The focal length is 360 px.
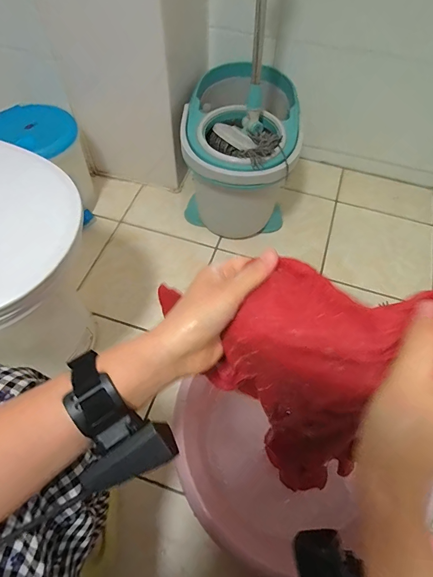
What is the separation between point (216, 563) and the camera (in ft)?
2.26

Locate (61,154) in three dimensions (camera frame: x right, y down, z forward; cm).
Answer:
(-39.4, -34.1, 91.9)

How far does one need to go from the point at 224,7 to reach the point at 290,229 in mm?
675

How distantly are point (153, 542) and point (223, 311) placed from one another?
2.150 ft

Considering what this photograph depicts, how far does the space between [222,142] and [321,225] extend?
421 millimetres

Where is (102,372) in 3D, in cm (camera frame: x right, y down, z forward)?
(-8.5, 6.3, 27.0)

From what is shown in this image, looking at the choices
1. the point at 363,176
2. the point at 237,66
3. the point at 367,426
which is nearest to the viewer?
the point at 367,426

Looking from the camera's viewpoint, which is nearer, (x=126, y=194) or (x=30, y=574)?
(x=30, y=574)

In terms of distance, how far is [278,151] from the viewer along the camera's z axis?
0.84m

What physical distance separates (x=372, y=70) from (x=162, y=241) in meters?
0.87

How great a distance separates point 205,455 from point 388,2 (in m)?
1.30

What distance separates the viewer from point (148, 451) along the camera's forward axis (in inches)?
10.60

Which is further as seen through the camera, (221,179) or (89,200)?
(89,200)

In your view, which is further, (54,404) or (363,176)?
(363,176)

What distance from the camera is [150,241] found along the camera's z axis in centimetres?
108.8

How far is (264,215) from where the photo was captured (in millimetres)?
1056

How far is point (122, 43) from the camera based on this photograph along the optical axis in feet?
3.08

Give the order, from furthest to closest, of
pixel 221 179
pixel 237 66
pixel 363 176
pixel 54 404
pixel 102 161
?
pixel 363 176, pixel 102 161, pixel 237 66, pixel 221 179, pixel 54 404

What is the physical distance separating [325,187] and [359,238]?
22.2cm

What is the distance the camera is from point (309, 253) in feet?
3.47

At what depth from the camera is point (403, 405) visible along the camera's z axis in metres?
0.21

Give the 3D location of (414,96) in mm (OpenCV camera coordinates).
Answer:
(628, -612, 1149)

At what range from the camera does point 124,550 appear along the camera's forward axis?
0.70 m
